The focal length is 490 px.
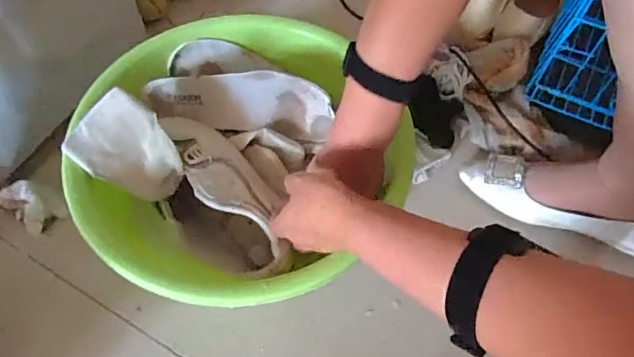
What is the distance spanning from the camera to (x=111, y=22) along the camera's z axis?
659 mm

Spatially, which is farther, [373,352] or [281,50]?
[281,50]

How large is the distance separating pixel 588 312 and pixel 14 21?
1.944 ft

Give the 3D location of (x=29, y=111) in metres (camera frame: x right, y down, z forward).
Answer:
(-0.343, -0.081, 0.581)

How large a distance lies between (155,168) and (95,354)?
214mm

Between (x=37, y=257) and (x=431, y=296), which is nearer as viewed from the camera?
(x=431, y=296)

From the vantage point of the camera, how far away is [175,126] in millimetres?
572

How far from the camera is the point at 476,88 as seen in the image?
27.37 inches

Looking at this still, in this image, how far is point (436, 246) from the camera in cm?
31.3

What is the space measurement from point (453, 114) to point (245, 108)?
0.307m

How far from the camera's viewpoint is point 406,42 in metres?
0.374

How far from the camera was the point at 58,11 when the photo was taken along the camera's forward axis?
0.578 meters

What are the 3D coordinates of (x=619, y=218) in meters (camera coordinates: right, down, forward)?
(0.347, 0.045, 0.558)

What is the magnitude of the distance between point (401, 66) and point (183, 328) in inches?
14.70

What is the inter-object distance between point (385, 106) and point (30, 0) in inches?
16.74

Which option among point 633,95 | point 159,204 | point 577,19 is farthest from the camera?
point 577,19

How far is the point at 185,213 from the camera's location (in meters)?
0.547

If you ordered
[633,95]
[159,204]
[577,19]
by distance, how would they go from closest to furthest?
[633,95] < [159,204] < [577,19]

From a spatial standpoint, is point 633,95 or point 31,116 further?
point 31,116

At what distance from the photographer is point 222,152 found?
569 millimetres

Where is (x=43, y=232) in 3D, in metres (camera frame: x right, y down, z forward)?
(-0.333, 0.065, 0.602)

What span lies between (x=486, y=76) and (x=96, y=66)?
0.546 metres

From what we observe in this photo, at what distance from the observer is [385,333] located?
1.817ft
